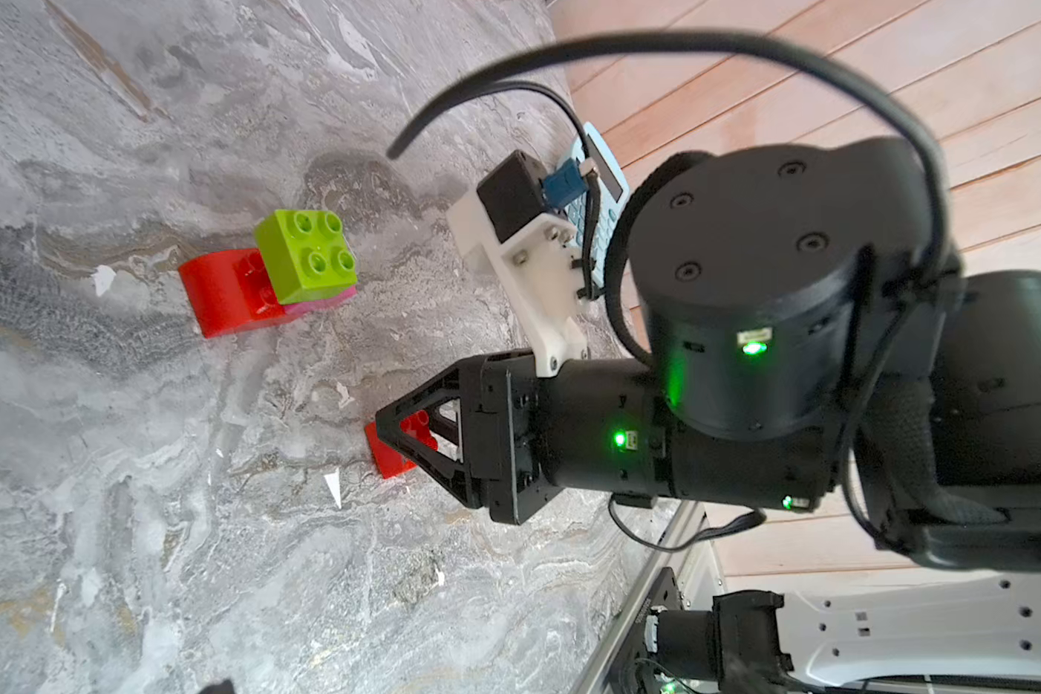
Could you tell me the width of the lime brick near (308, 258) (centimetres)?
3.6
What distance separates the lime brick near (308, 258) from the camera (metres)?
0.206
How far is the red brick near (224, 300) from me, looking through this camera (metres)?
0.222
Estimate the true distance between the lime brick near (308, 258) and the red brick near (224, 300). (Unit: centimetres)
4.7
